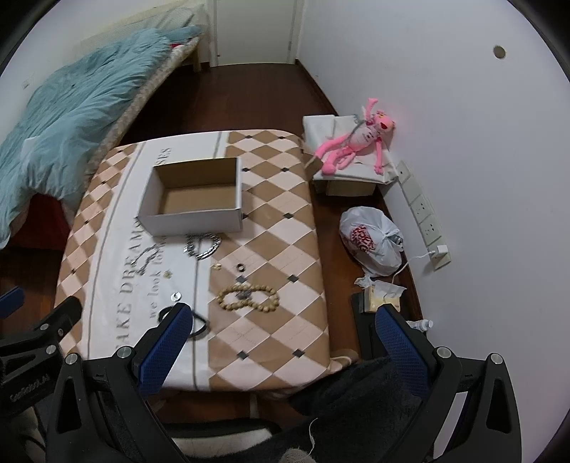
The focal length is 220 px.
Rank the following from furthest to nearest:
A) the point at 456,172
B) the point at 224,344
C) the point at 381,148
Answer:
the point at 381,148 → the point at 456,172 → the point at 224,344

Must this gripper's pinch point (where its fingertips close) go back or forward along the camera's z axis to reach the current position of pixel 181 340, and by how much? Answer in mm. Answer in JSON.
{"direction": "back", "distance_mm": 37}

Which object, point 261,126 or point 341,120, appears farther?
point 261,126

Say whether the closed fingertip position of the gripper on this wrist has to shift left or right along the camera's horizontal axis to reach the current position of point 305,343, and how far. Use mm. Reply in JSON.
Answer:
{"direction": "right", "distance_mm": 33}

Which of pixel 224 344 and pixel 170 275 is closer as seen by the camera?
pixel 224 344

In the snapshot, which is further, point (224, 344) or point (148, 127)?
point (148, 127)

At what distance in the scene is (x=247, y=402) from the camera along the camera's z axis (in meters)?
0.597

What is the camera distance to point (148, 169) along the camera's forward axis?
44.0cm

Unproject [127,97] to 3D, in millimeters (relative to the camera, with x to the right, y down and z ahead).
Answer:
(-610, -566, 551)

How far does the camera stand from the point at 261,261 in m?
0.366

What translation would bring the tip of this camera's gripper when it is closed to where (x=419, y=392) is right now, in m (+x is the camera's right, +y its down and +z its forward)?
(0.051, 0.021, -0.072)

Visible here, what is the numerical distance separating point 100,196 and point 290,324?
52.5 cm

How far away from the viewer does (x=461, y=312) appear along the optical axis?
505 millimetres

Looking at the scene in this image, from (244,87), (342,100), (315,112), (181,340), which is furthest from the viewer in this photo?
(244,87)

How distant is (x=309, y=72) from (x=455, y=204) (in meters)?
1.885

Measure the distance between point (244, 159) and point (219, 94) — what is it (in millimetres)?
1463

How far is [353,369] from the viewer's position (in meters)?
0.336

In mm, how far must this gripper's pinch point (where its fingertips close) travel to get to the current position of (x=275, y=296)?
216

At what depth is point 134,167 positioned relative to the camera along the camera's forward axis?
44.1 cm

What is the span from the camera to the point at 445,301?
586 mm

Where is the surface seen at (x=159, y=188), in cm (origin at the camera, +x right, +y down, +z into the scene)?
(-25.4, -11.0, 39.3)

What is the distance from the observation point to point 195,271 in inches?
13.64

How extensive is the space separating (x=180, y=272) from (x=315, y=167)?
466 mm

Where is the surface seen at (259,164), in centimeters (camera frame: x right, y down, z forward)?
(-5.3, -17.5, 46.7)

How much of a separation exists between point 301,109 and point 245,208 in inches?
52.94

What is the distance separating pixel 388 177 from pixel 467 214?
1.356 feet

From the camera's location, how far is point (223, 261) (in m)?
0.360
